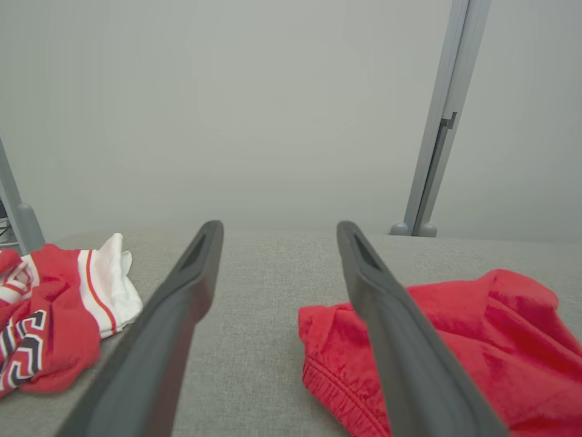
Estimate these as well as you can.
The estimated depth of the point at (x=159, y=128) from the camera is 628 mm.
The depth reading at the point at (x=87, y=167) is 676 mm.
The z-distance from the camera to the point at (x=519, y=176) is 648 mm.
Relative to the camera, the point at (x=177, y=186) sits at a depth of 690 mm.
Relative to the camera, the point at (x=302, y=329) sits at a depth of 211 mm.
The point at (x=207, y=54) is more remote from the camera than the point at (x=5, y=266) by 297 mm.
